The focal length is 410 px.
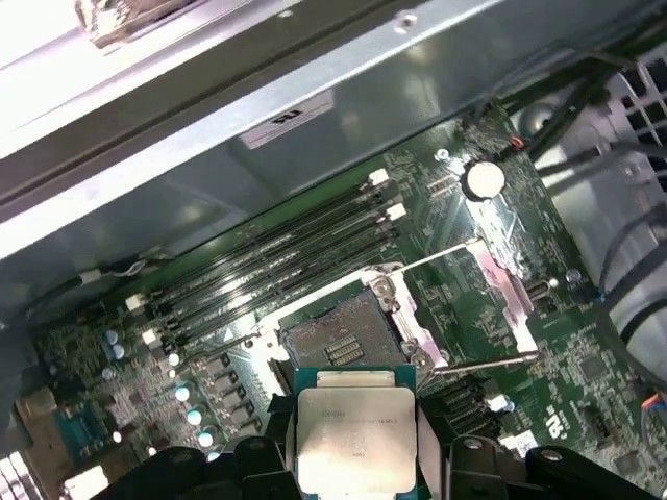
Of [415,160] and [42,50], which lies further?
[42,50]

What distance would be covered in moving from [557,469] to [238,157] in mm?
123

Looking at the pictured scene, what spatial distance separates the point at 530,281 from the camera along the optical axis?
0.234m

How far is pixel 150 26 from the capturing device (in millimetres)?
256

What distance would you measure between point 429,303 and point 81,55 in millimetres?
265

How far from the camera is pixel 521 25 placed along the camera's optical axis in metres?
0.145

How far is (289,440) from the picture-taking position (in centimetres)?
12.7

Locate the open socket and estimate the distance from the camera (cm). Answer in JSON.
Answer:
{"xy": [339, 338], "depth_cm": 23.4}

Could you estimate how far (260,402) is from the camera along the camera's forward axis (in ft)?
0.781

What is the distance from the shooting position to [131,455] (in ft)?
0.780

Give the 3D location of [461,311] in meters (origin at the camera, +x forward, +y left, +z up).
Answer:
(0.236, -0.073, -0.033)

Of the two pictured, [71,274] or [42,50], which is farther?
[42,50]

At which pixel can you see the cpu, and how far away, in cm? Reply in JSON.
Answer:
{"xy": [354, 431], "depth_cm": 14.4}

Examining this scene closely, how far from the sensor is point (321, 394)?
0.145 m

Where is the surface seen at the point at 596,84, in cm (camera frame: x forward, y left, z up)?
(23.5, -15.2, 9.8)

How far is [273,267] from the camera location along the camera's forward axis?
0.237 m

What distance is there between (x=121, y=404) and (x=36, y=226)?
0.190 metres

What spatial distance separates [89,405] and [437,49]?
26.1cm
